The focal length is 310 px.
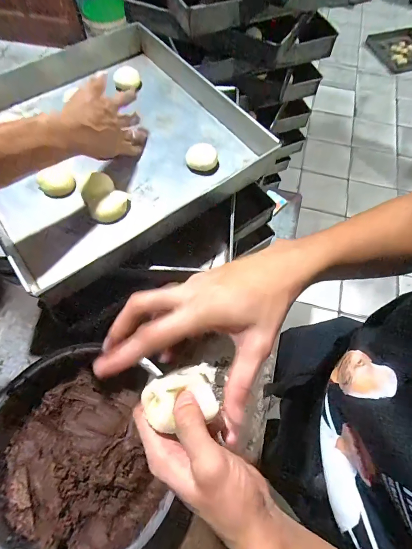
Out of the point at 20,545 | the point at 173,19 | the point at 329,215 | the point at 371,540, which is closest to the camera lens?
the point at 371,540

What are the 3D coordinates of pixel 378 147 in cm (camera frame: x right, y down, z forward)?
(126.1, -93.0, 226.1)

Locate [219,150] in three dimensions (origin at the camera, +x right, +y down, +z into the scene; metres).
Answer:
(0.026, -0.237, 0.598)

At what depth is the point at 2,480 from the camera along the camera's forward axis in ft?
1.819

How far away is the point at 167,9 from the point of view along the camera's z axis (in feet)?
2.613

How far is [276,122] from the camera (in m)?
1.079

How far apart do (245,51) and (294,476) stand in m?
1.022

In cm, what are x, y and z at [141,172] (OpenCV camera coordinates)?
(-11.7, -18.5, 57.2)

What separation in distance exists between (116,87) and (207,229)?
0.398m

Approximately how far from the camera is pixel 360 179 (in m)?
2.093

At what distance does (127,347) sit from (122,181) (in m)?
0.438

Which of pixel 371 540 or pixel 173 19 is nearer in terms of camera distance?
pixel 371 540

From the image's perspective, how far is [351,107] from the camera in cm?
243.4

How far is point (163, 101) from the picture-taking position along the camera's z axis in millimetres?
668

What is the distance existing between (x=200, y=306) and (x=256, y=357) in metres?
0.063

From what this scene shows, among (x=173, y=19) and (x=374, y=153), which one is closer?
(x=173, y=19)

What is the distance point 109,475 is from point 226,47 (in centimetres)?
100.7

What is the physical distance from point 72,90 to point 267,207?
0.486m

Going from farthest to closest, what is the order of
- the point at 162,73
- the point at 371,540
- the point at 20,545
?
1. the point at 162,73
2. the point at 20,545
3. the point at 371,540

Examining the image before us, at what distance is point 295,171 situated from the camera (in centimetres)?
207.9

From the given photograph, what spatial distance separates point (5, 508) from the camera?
533 millimetres

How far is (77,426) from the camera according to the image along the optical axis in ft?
1.944

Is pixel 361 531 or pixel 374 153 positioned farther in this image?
pixel 374 153
